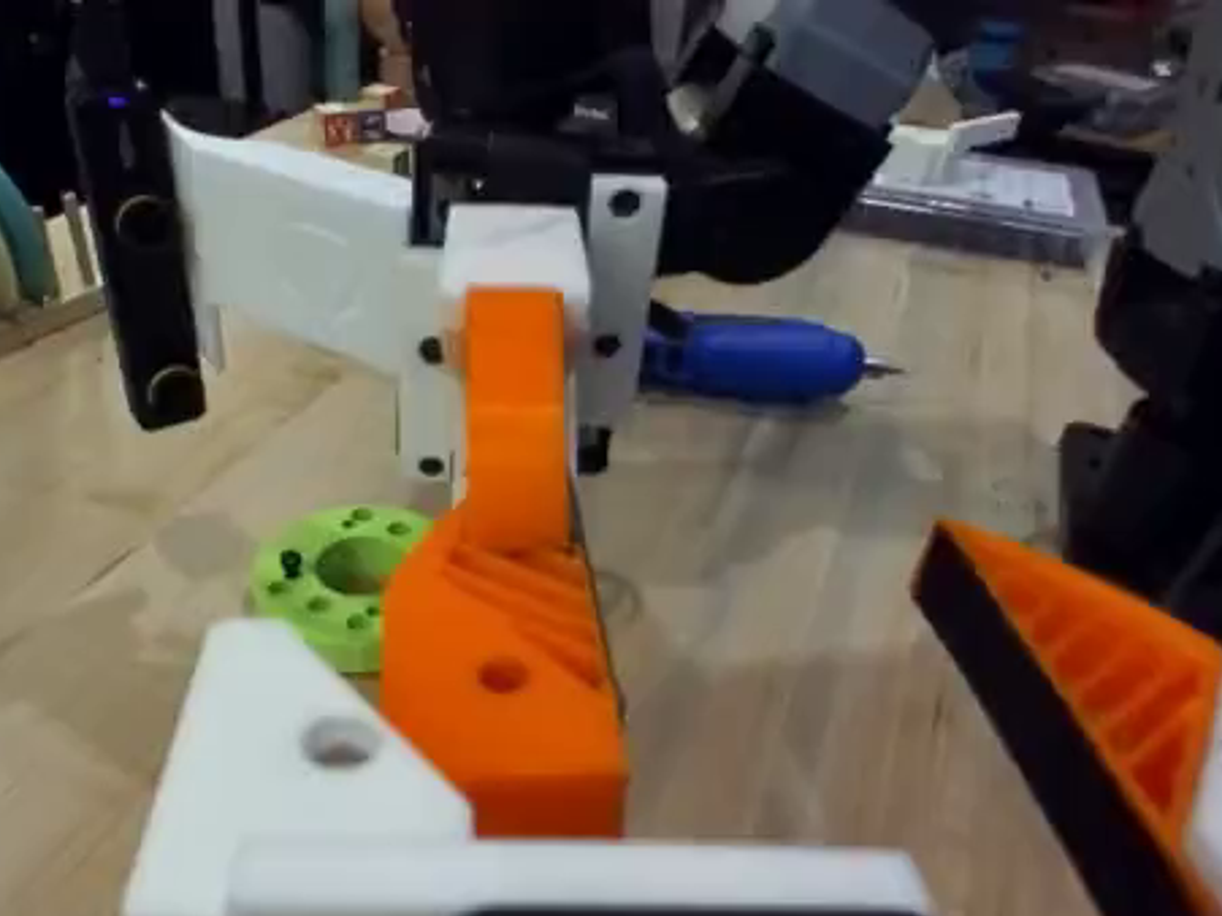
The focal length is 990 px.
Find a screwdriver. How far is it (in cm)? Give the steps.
Pixel: (762, 361)
Edge pixels: (767, 405), (776, 319)
Span in pixels = √((776 - 767)² + (405 - 319)²) = 86 px
Real span ≈ 4.9 cm
Depth = focal length · real span / span in pixels = 990 · 4.9 / 86 = 56.4 cm
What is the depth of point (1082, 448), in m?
0.524
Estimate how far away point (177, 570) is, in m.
0.433
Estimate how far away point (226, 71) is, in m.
2.604
